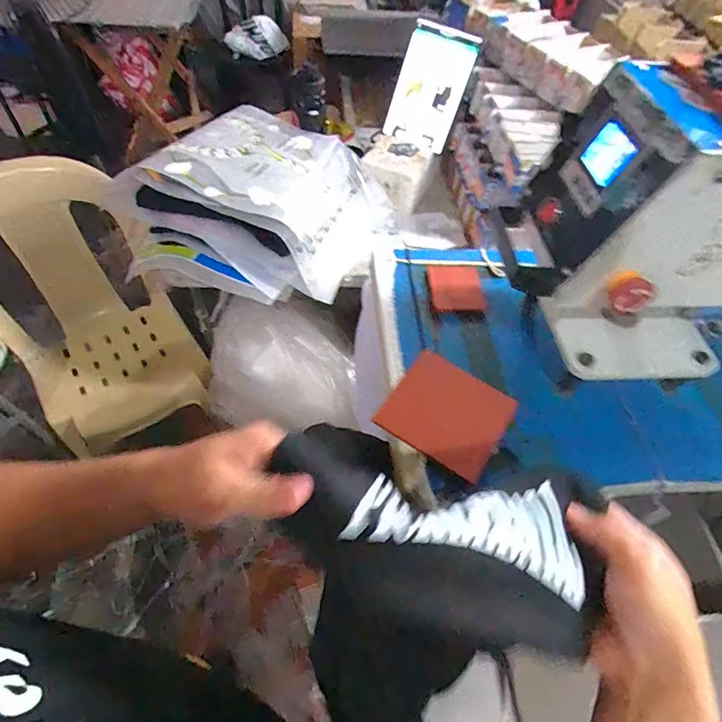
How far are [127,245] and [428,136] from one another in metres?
0.77

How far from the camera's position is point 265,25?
7.627ft

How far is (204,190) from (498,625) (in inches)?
30.93

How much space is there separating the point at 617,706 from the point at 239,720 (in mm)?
371

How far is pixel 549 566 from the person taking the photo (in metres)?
0.28

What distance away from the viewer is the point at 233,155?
33.16 inches

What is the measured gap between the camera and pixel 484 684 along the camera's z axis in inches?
19.97

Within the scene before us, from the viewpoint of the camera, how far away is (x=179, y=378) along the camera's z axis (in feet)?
3.92

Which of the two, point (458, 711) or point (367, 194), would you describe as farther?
point (367, 194)

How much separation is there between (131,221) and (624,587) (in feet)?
3.38

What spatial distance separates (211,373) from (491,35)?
3.572ft

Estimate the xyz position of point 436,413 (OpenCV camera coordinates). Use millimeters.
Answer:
(93, 65, 531)

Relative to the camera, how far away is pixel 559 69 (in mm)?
940

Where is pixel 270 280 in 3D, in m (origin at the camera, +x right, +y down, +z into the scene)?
(-0.183, -0.162, 0.876)

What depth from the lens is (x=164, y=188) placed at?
813 mm

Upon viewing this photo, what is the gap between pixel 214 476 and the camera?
10.51 inches

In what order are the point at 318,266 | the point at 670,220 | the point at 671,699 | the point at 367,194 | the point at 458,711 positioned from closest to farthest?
the point at 671,699, the point at 670,220, the point at 458,711, the point at 318,266, the point at 367,194

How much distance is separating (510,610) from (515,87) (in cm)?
105.5

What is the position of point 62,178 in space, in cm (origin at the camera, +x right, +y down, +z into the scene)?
(-68.5, -41.8, 99.2)

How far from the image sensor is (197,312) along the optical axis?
1125 millimetres

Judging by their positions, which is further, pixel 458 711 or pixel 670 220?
pixel 458 711

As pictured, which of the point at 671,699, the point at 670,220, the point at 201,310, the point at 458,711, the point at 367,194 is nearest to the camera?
the point at 671,699

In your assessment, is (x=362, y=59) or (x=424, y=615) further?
(x=362, y=59)
